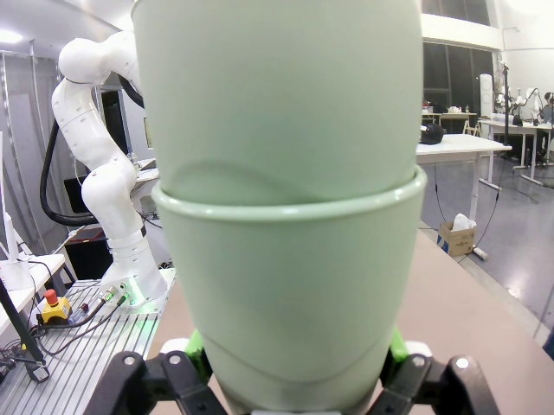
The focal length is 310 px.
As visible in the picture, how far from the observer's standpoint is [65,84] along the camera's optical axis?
1.906 ft

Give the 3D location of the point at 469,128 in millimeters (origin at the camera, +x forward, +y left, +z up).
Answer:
(5311, -3926, 1808)

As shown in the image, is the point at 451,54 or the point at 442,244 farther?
the point at 451,54

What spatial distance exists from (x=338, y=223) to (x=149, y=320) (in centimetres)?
83.5

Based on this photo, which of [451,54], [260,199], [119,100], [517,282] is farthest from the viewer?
[451,54]

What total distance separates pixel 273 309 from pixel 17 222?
12.957 ft

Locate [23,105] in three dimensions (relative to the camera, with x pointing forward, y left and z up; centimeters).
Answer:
(282.0, 323.5, 142.9)

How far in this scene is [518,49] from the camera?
405.7cm

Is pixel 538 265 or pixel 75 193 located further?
pixel 75 193

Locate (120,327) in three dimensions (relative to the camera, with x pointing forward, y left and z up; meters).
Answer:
(0.728, 0.423, -0.298)

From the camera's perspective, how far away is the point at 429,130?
1.798 meters

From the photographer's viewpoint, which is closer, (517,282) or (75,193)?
(517,282)

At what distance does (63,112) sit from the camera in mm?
603

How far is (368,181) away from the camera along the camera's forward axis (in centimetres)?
6.2

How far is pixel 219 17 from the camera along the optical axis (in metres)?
0.049

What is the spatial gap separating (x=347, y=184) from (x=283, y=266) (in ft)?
0.071

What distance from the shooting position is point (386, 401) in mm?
77

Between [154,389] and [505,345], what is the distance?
47.8 centimetres

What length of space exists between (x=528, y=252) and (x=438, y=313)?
2521mm

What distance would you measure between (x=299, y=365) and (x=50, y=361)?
0.848 meters

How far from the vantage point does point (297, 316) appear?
71mm

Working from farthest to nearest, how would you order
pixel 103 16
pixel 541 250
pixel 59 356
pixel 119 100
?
pixel 119 100 → pixel 103 16 → pixel 541 250 → pixel 59 356

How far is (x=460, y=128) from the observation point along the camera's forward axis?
5.378 meters
